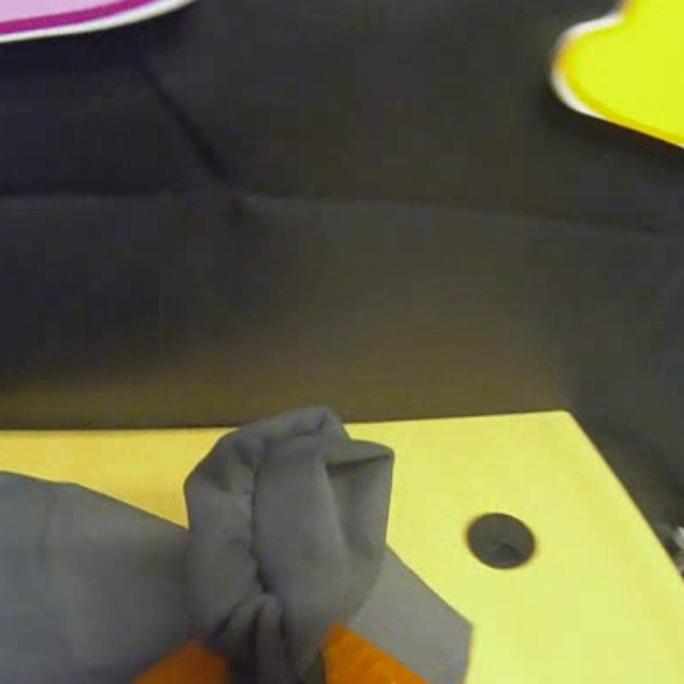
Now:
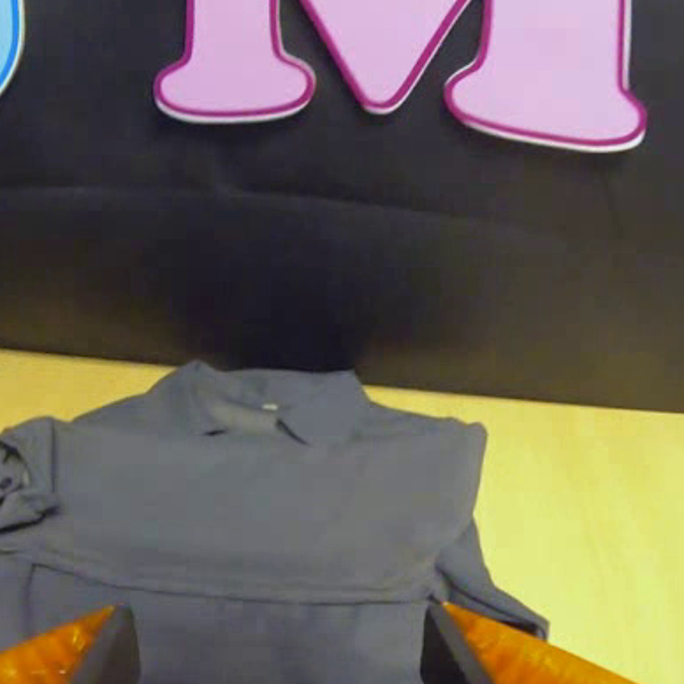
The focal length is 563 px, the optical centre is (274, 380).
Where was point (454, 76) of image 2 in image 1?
out of view
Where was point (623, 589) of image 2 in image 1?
out of view
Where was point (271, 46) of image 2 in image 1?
out of view
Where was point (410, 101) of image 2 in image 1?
out of view
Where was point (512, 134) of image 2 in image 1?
out of view
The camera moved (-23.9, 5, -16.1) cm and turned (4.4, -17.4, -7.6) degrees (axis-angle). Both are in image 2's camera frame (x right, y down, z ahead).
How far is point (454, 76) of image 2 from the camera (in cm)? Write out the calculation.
In image 1: out of view, so can't triangulate
Estimated depth ≈ 32.7 cm
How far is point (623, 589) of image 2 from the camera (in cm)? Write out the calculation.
In image 1: out of view, so can't triangulate
Estimated depth ≈ 36.2 cm
